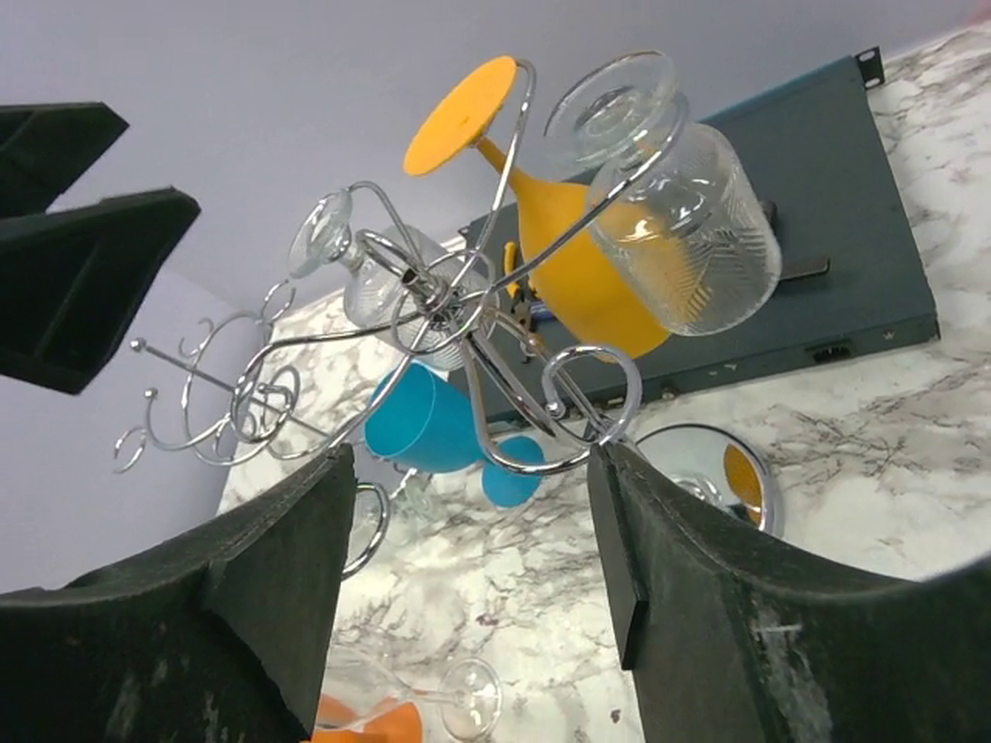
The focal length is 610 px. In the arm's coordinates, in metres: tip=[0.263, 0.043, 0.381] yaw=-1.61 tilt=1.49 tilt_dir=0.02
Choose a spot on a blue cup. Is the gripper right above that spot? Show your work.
Blue cup: at (418, 441)
Going straight down, the gripper lands at: (809, 660)
Error right in the image ≈ -0.211 m
Error up in the image ≈ 0.160 m
Image right, in the arm's axes = (cos(yaw), sin(yaw)) = (cos(-1.61), sin(-1.61)) = (-0.039, -0.999)
Image up, in the arm's axes = (-sin(yaw), cos(yaw)) = (0.999, -0.039)
Move = error right * image right + error up * image up = -0.211 * (-0.039, -0.999) + 0.160 * (0.999, -0.039) = (0.168, 0.205) m
Goal = tip + move = (0.263, 0.043) + (0.168, 0.205) = (0.431, 0.248) m
Length of the move = sqrt(0.168^2 + 0.205^2) = 0.265 m
Lined up (within 0.02 m)? 0.265 >= 0.02, so no
